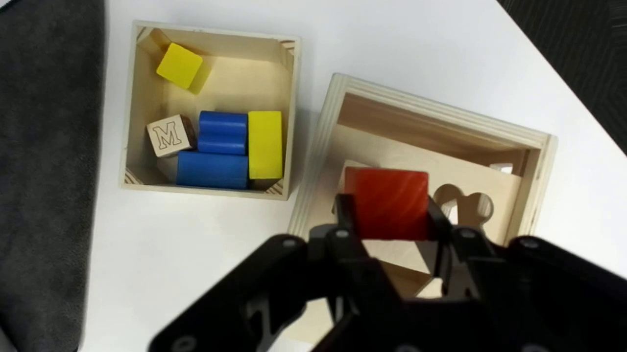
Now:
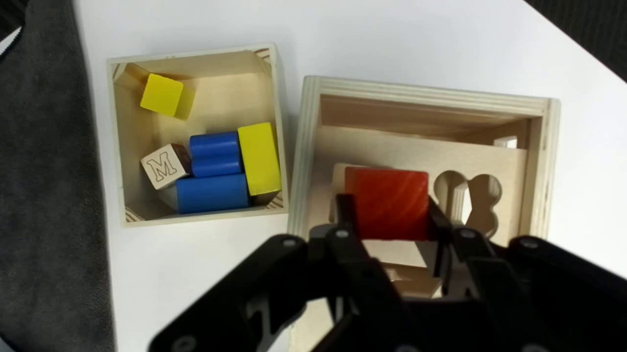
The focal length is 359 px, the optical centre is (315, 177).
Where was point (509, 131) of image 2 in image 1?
[506, 158]
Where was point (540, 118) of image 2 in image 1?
[538, 150]
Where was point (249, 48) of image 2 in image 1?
[276, 37]
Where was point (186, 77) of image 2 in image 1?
[206, 53]
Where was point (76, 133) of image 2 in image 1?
[84, 87]
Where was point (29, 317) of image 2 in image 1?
[0, 263]
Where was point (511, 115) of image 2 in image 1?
[512, 143]
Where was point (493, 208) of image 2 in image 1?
[482, 225]
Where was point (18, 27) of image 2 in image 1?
out of view
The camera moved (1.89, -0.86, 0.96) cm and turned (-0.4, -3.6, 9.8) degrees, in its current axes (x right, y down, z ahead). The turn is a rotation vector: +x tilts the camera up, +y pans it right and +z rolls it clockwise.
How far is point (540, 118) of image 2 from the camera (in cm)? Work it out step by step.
Same point in image 1: (538, 150)
Lens distortion: small
Without the rotation = (538, 150) rotated by (0.4, 3.6, -9.8) degrees = (562, 105)
Shift in x = 562 - 540 = 22 px
Pixels from centre = 562 - 315 = 247 px
Depth = (focal length * move right - pixels from centre * move ahead) / shift = (359 * 1.89 - 247 * 0.96) / 22 = (678.51 - 237.12) / 22 = 441.39 / 22 = 20.1 cm
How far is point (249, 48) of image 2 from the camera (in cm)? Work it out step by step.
Same point in image 1: (276, 37)
Lens distortion: small
Without the rotation = (276, 37) rotated by (0.4, 3.6, -9.8) degrees = (275, 42)
Shift in x = 275 - 249 = 26 px
Pixels from centre = 275 - 315 = -40 px
Depth = (focal length * move right - pixels from centre * move ahead) / shift = (359 * 1.89 - (-40) * 0.96) / 26 = (678.51 - (-38.4)) / 26 = 716.91 / 26 = 27.6 cm
